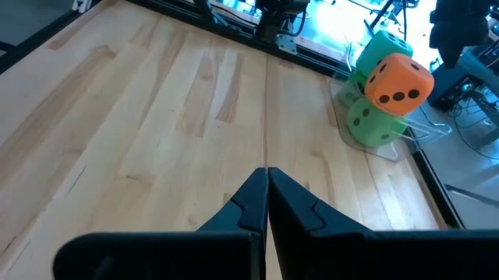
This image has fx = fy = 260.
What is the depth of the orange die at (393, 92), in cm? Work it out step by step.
True size ~ 9.7 cm
Endpoints: (382, 110), (415, 62)
Size in the image = sqrt((415 - 382)**2 + (110 - 62)**2) = 58 px
Distance = focal length * true size / size in the image = 260 * 9.7 / 58 = 43.5 cm
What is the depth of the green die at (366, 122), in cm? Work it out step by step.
True size ~ 10.1 cm
Endpoints: (348, 113), (396, 138)
Size in the image = sqrt((396 - 348)**2 + (138 - 113)**2) = 54 px
Distance = focal length * true size / size in the image = 260 * 10.1 / 54 = 48.6 cm
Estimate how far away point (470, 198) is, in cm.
208.8
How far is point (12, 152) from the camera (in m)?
0.272
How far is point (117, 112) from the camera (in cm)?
35.5
